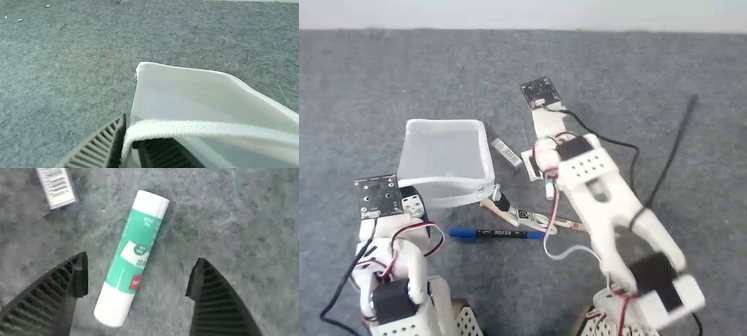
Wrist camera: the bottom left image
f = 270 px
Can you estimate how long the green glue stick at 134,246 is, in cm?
About 8.9 cm.

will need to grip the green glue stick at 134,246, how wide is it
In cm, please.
2.0 cm

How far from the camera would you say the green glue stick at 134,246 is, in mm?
Maybe 175 mm.

